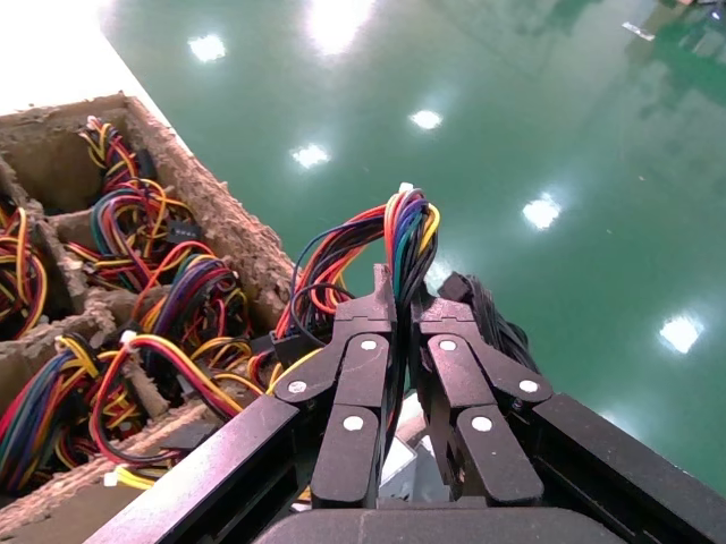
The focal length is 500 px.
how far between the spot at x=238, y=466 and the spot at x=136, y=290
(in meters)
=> My estimate is 0.269 m.
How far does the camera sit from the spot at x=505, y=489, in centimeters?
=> Looks like 7.4 cm.
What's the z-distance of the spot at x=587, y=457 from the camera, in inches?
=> Somewhere near 3.3 in.
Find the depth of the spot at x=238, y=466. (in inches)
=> Close to 3.1 in.
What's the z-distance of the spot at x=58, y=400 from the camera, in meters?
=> That's 0.251 m.
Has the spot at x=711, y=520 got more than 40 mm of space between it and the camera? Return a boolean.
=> True
